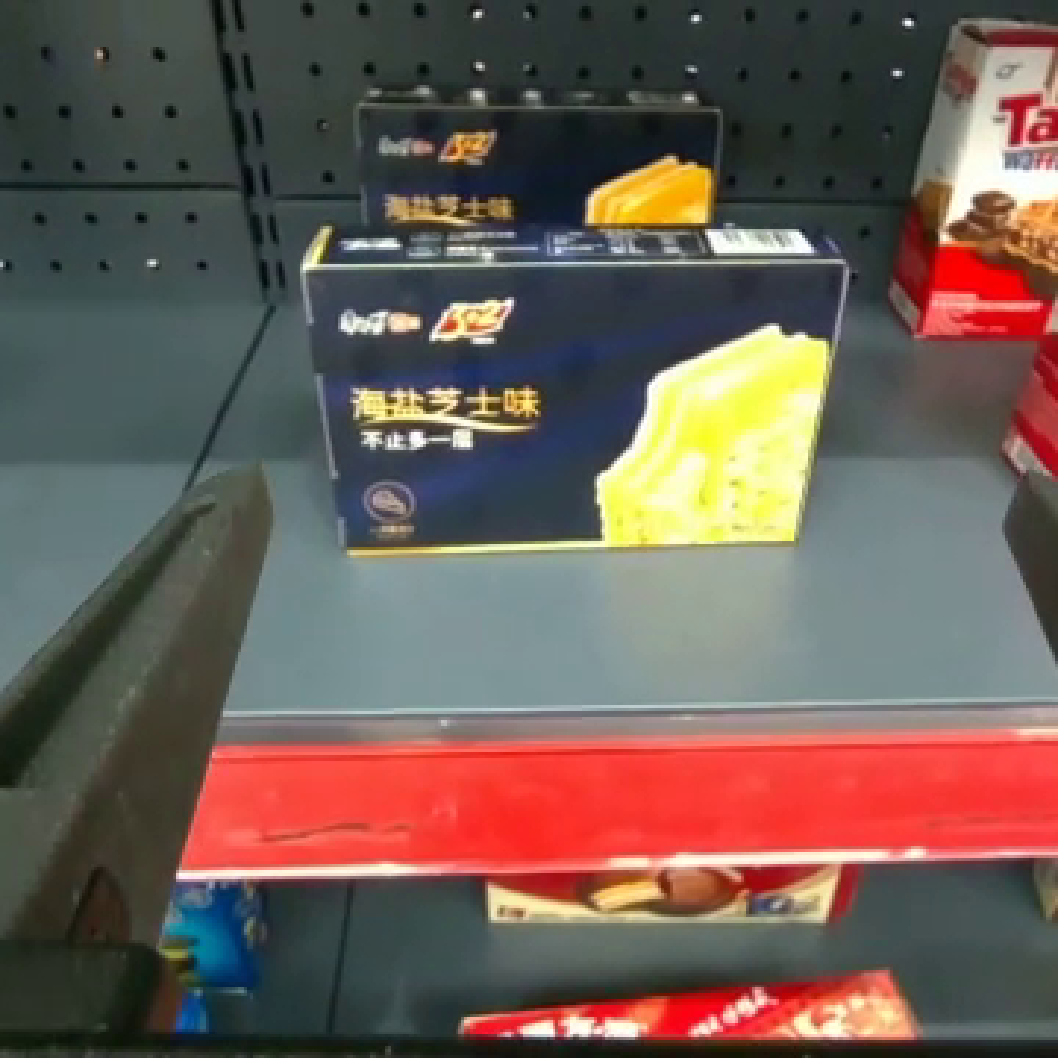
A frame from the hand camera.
In the image, going from the dark blue box at <571, 368> to the red edge strip, is the direction up or down?
Answer: down
In this image, would the dark blue box at <571, 368> be right or left of the red edge strip?
Answer: left
For grasp planning: is the width of the dark blue box at <571, 368> more than 4.6 centimetres?
Answer: yep
